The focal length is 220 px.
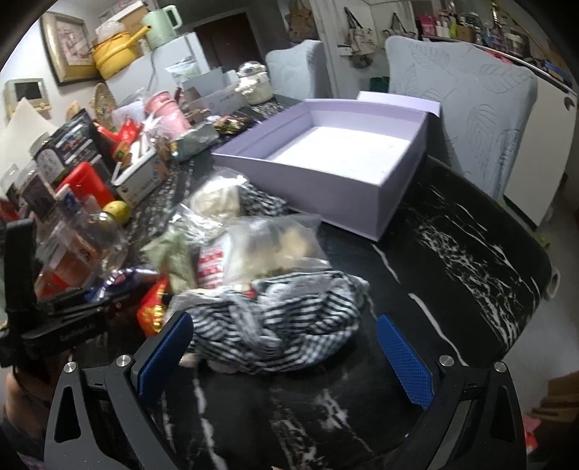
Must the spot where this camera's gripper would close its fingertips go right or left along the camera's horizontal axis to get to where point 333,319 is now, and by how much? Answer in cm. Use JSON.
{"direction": "right", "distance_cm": 2.4}

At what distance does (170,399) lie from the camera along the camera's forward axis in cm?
13.4

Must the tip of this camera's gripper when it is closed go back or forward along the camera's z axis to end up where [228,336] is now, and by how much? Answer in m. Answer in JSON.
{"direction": "back", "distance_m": 0.018}

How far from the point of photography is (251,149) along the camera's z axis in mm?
304

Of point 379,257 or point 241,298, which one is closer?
point 241,298

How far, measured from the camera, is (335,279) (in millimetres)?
122

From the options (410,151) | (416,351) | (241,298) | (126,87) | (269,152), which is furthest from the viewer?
(126,87)

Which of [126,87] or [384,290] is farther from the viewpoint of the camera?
[126,87]

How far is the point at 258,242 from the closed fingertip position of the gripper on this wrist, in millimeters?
80

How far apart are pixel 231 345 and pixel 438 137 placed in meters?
0.580

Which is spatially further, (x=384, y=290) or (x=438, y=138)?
(x=438, y=138)

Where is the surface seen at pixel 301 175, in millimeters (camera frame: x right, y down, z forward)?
(15, -62, 189)

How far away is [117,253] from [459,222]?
1.386 feet

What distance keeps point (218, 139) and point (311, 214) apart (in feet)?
1.246

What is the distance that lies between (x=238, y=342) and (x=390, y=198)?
0.164 meters

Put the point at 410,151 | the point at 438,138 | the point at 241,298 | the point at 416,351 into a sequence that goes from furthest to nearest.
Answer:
the point at 438,138
the point at 410,151
the point at 241,298
the point at 416,351

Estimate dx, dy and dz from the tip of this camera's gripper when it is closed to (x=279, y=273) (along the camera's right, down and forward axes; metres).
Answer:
(-0.006, -0.015, 0.052)

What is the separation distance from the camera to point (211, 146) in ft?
1.539

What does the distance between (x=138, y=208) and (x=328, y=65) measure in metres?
2.039

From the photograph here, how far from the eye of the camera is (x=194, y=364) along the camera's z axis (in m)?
0.152

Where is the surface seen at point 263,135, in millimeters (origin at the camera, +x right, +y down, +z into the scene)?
(-34, -171, 311)

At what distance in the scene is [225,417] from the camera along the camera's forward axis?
0.120 meters

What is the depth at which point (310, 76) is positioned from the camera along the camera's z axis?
19.82 inches

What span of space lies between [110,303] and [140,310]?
0.096 feet

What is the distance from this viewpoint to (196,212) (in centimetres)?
23.8

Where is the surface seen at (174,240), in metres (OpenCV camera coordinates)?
(-0.105, -0.006, 0.194)

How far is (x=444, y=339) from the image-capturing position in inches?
4.61
